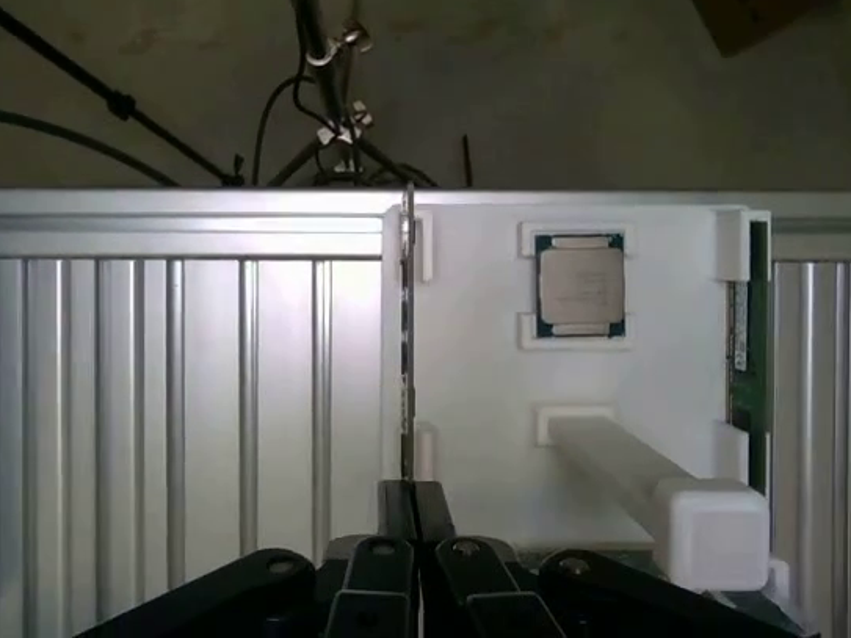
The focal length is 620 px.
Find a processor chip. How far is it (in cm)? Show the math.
Pixel: (580, 268)
Edge pixels: (580, 235), (580, 336)
Size in pixels = 336 - 235 = 101 px
Real size ≈ 5.1 cm
Distance from the camera = focal length × real size / size in pixels = 620 × 5.1 / 101 = 31.3 cm
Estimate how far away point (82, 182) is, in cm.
117.5
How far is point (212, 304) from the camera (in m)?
0.331
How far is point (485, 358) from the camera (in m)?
0.322
